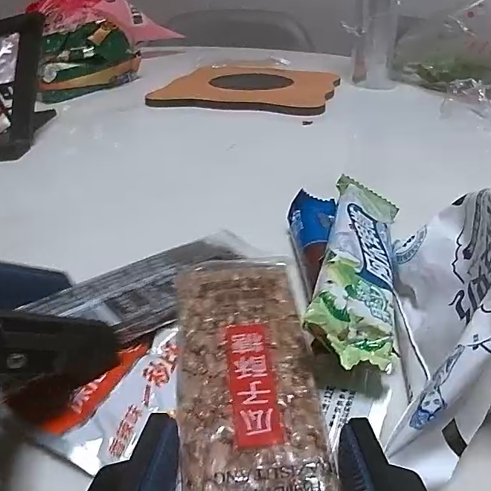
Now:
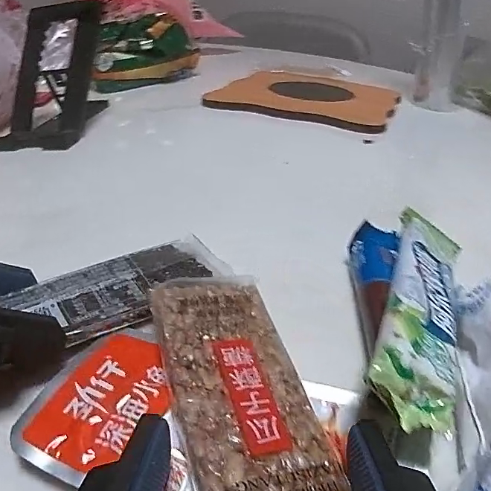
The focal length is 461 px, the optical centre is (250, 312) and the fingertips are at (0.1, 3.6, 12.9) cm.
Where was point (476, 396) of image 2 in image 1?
[419, 336]
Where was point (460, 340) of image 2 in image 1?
[397, 287]
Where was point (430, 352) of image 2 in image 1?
[365, 296]
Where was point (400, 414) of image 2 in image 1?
[339, 353]
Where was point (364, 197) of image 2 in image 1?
[307, 176]
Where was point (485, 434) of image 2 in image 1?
[429, 369]
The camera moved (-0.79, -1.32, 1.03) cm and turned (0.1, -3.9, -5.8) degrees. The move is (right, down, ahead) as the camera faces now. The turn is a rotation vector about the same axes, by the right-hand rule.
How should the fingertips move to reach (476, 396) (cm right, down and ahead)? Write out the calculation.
Match in image 1: (419, 336)
Lens distortion: too large to triangulate
Depth by eye ≈ 14.1 cm
Right of the camera ≈ 7.7 cm
Down from the camera ≈ 2.8 cm
Offset = (right, down, depth) − fingertips = (7.7, 2.8, 14.1) − (0.1, 3.6, 12.9) = (7.6, -0.8, 1.2) cm
Is that point where the fingertips would close? no
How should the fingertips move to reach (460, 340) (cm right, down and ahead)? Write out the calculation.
Match in image 1: (397, 287)
Lens distortion: significant, but it mostly cancels in the depth
Without the rotation = (397, 287) rotated by (-0.1, 3.9, 5.8) degrees = (434, 304)
Shift in y = 304 − 340 = -36 px
Pixels from centre = 304 − 312 = -8 px
Depth = (focal length × move down − pixels from centre × move ahead) / shift = (461 × (-1.32) − (-8) × 1.03) / (-36) = (-608.52 − (-8.24)) / (-36) = -600.28 / (-36) = 16.7 cm
Right of the camera ≈ 8.2 cm
Down from the camera ≈ 1.1 cm
Offset = (right, down, depth) − fingertips = (8.2, 1.1, 16.7) − (0.1, 3.6, 12.9) = (8.1, -2.5, 3.8) cm
Is that point where the fingertips would close? no
